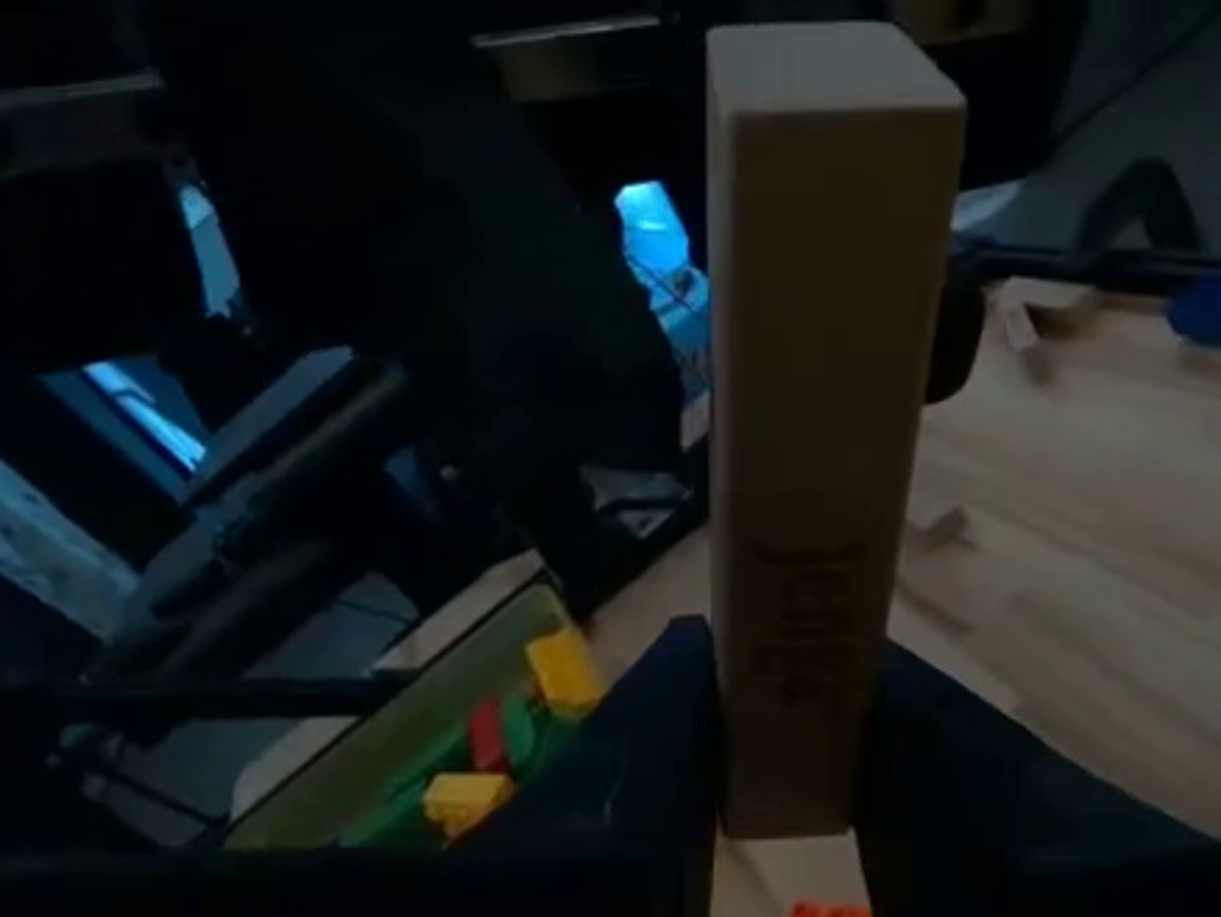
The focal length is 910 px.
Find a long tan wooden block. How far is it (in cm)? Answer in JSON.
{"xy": [837, 110], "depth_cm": 5.5}
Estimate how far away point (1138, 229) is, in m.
0.592
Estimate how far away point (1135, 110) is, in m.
2.792
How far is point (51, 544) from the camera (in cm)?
413.9
